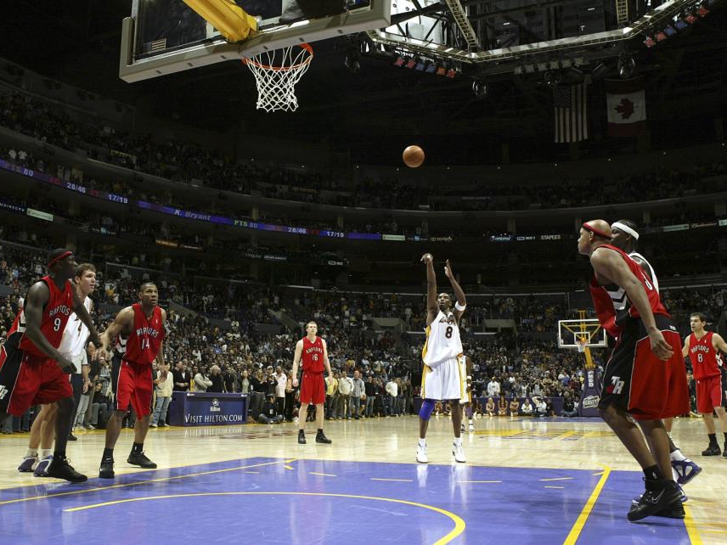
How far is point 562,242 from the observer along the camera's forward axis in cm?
4269

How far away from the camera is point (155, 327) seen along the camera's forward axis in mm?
6906

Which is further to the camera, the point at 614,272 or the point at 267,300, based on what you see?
the point at 267,300

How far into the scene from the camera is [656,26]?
20.5 meters

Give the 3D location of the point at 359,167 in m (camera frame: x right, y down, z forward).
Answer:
(-0.26, -6.98, 43.82)

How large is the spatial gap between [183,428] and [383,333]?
22587 millimetres

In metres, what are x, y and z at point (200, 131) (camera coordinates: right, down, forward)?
(-9.96, -8.65, 40.07)

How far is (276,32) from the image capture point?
7.77 m

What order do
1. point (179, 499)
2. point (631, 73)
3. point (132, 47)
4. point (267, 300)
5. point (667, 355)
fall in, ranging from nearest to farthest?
point (667, 355) < point (179, 499) < point (132, 47) < point (631, 73) < point (267, 300)

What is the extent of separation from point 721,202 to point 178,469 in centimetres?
3958

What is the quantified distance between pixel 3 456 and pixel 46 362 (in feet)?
11.3

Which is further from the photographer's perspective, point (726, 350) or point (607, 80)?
point (607, 80)

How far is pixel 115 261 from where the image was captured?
1334 inches

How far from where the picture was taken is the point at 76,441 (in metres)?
10.6

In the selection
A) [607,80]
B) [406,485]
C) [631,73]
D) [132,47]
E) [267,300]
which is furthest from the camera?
[267,300]

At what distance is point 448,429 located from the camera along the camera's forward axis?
55.2 feet

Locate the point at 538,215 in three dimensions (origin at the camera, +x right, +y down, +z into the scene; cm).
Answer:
(1105, -361, 4183)

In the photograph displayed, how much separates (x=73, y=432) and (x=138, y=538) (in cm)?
1018

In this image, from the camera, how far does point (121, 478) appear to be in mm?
6193

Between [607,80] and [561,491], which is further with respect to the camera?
[607,80]

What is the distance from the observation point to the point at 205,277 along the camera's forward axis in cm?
3706

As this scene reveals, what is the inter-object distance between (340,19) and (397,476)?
4.97 m

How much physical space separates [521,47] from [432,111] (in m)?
16.4
